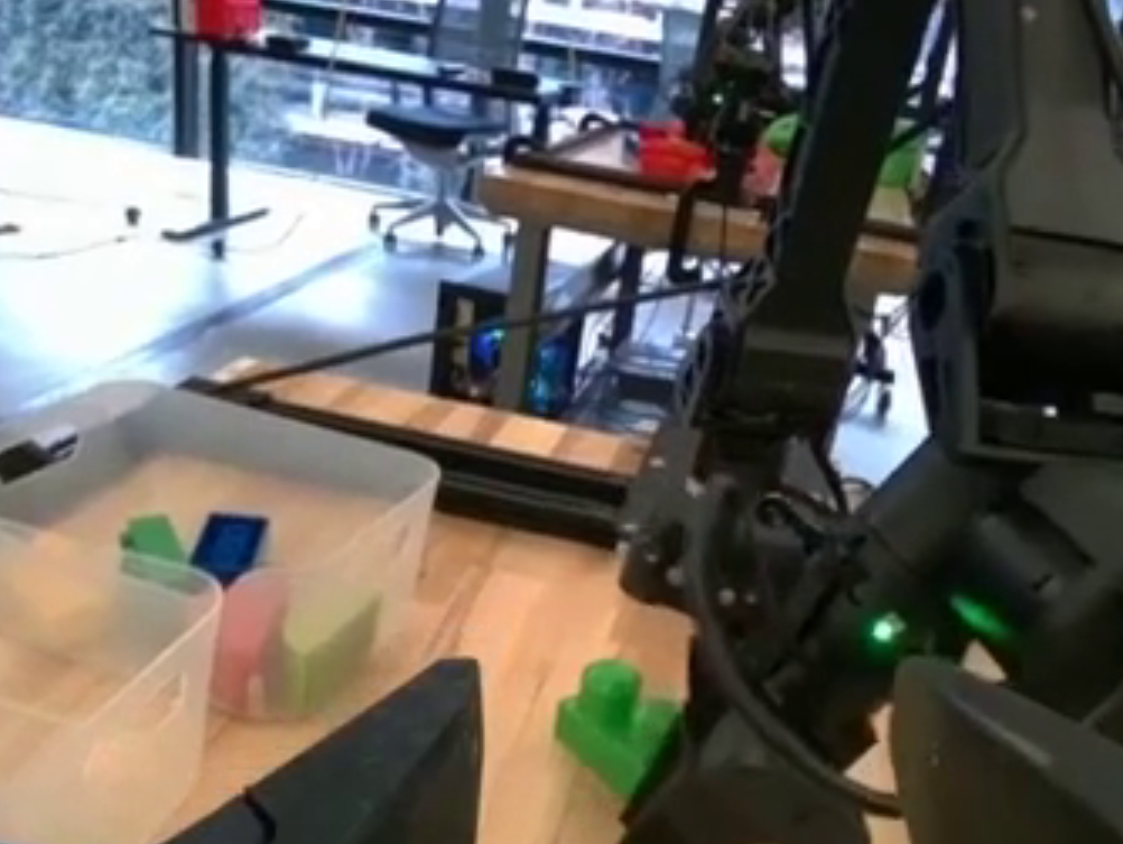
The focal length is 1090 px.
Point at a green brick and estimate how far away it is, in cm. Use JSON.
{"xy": [610, 724], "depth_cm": 46.9}
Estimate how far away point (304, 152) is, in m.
4.75
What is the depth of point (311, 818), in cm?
7.1
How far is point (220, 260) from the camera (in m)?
4.12
